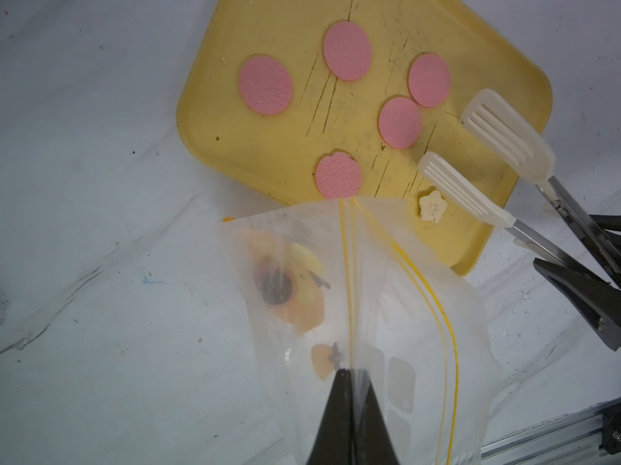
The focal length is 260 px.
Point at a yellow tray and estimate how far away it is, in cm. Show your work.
Position in the image: (268, 150)
Opposite edges: (177, 107), (550, 107)
Size in pixels = 550 − 177 = 373 px
Real size ≈ 34.7 cm
Depth = focal length × real size ÷ size in pixels = 260 × 34.7 ÷ 373 = 24.2 cm
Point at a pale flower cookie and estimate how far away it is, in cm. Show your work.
Position in the image: (434, 205)
Opposite edges: (425, 195), (439, 221)
Size in pixels = √((439 − 425)² + (221 − 195)²) = 30 px
Real size ≈ 3.0 cm
Depth = focal length × real size ÷ size in pixels = 260 × 3.0 ÷ 30 = 26.0 cm
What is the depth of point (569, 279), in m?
0.20
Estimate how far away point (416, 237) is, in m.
0.27
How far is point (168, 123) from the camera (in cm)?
20.8
